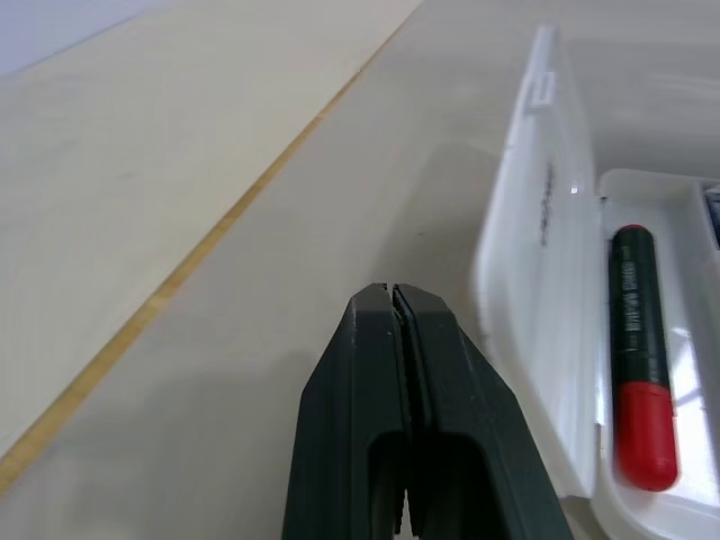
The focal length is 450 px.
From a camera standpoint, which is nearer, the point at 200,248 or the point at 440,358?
the point at 440,358

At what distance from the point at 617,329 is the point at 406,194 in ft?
0.438

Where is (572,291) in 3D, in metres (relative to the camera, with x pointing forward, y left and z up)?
(0.159, -0.077, -0.008)

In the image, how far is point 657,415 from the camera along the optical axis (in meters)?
0.153

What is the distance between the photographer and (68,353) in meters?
0.204

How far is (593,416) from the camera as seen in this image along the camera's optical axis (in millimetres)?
154

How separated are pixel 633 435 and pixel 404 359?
126mm

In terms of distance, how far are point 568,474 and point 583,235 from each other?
4.22 inches

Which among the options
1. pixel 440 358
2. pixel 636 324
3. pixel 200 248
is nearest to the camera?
pixel 440 358

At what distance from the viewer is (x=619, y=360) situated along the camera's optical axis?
172mm

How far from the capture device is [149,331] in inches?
8.27

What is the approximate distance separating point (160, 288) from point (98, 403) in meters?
0.066

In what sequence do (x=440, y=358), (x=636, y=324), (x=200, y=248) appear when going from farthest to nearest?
(x=200, y=248) → (x=636, y=324) → (x=440, y=358)

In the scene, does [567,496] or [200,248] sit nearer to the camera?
[567,496]

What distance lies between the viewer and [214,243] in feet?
0.829

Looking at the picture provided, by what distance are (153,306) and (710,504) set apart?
236mm

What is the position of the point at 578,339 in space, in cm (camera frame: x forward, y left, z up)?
(15.3, -7.6, -2.4)

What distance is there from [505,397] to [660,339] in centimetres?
15.0

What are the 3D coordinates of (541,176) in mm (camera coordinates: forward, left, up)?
(148, -61, 32)

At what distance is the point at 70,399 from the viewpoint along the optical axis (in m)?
0.185

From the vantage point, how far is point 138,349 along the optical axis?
0.664ft

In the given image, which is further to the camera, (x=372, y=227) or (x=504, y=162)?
(x=372, y=227)

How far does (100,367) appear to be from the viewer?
0.646 ft
